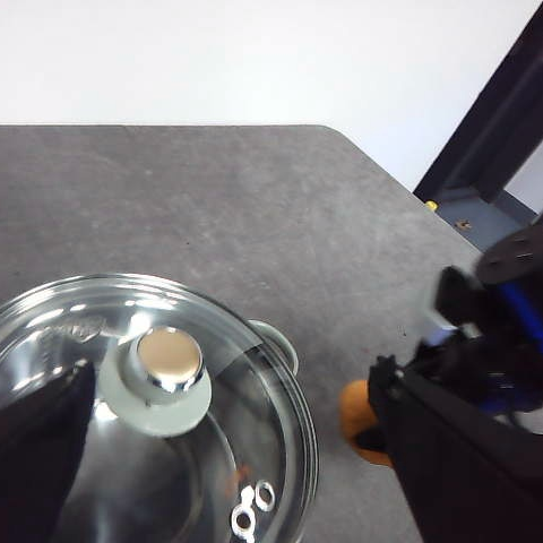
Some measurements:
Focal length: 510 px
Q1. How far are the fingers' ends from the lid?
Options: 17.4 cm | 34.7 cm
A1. 34.7 cm

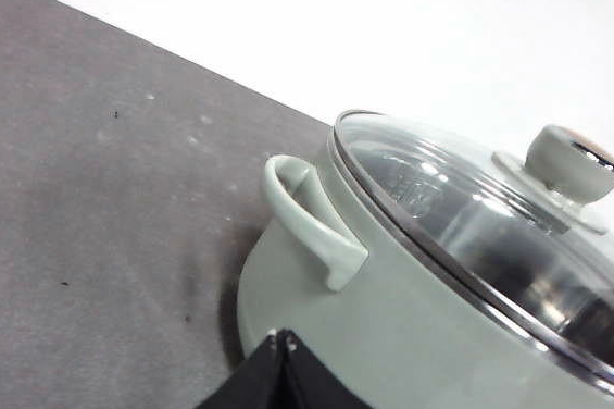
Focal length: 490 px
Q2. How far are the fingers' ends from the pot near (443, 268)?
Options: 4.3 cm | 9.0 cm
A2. 9.0 cm

